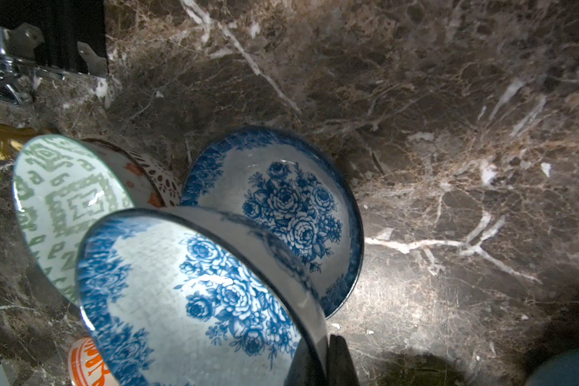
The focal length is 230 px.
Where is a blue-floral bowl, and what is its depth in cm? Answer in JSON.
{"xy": [261, 176], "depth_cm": 17.1}
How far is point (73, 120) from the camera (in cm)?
23.3
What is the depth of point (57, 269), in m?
0.17
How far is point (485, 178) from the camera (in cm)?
15.0
